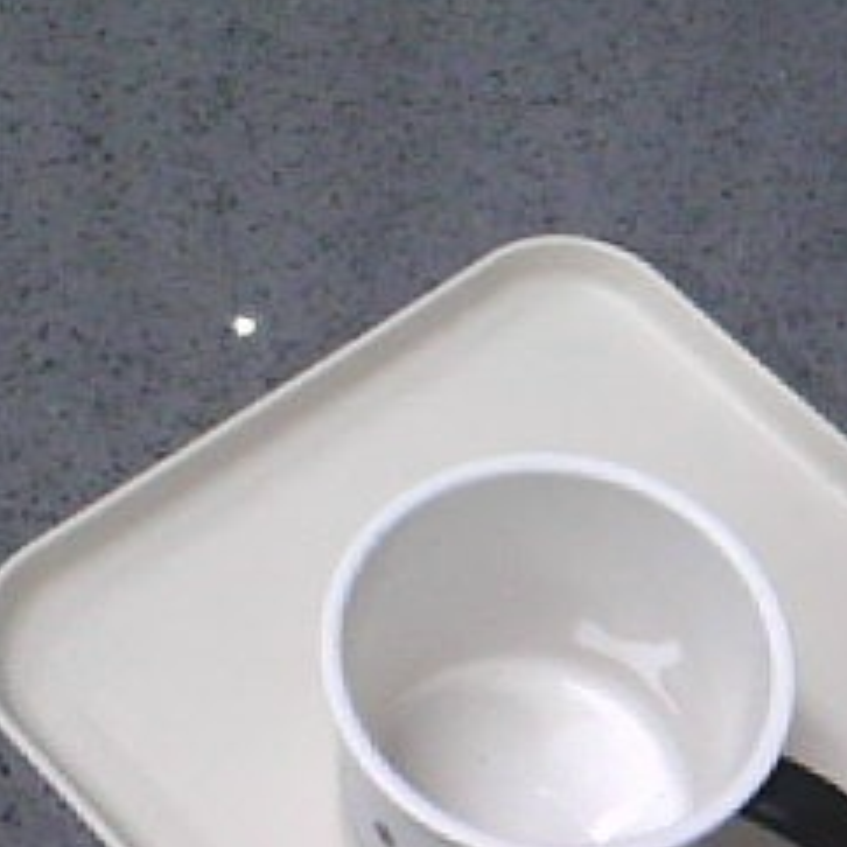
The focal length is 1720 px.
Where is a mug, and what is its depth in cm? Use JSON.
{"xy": [558, 659], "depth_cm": 43.0}
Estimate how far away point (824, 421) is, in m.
0.468
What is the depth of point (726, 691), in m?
0.373
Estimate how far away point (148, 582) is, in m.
0.430
